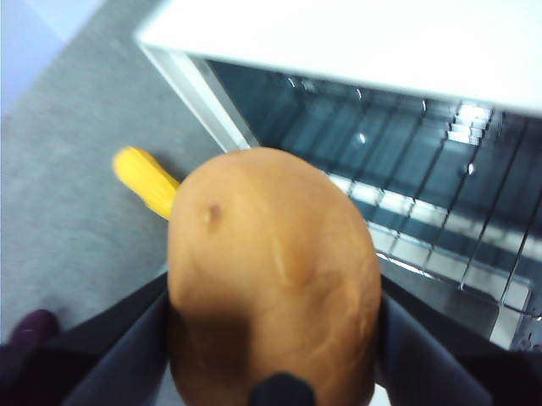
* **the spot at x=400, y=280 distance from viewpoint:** 13 inches
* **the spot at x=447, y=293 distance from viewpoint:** 12 inches
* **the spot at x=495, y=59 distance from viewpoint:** 6 inches
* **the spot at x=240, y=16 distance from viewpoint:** 9 inches
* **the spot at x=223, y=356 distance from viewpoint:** 3 inches
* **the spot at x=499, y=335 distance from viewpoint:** 11 inches
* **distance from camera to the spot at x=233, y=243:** 3 inches
